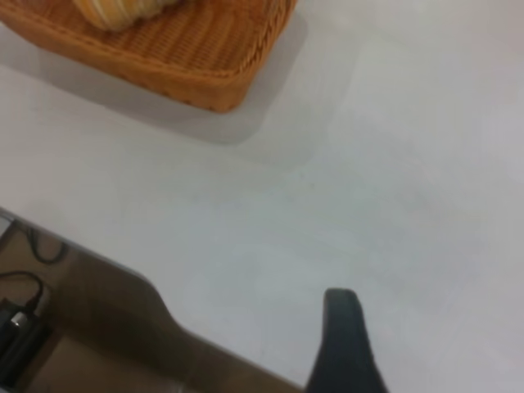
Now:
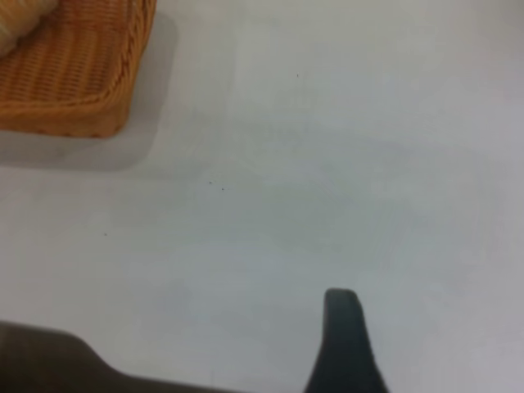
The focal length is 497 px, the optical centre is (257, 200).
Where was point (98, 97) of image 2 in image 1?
[228, 74]
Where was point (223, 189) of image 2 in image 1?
[313, 187]
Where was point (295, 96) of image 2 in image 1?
[406, 117]
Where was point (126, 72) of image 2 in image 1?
[258, 57]
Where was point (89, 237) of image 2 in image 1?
[182, 198]
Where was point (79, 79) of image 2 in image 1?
[209, 54]
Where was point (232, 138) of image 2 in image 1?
[333, 142]
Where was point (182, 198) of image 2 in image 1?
[274, 186]
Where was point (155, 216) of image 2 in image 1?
[245, 196]
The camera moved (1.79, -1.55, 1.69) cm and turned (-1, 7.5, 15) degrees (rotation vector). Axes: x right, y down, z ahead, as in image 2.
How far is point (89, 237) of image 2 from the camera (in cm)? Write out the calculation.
Same point in image 1: (182, 198)
Lens distortion: small
Without the rotation = (182, 198) rotated by (1, -7.5, -15) degrees = (115, 218)
Disparity in x = 115 - 89 = 26 px
Pixels from centre = 115 - 257 = -142 px
Depth = (focal length · move right - pixels from centre · move ahead) / disparity = (497 · 1.79 - (-142) · 1.69) / 26 = (889.63 - (-239.98)) / 26 = 1129.61 / 26 = 43.4 cm
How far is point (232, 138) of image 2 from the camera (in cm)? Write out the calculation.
Same point in image 1: (333, 142)
Lens distortion: small
Without the rotation = (333, 142) rotated by (1, -7.5, -15) degrees = (250, 125)
Disparity in x = 250 - 232 = 18 px
Pixels from centre = 250 - 257 = -7 px
Depth = (focal length · move right - pixels from centre · move ahead) / disparity = (497 · 1.79 - (-7) · 1.69) / 18 = (889.63 - (-11.83)) / 18 = 901.46 / 18 = 50.1 cm
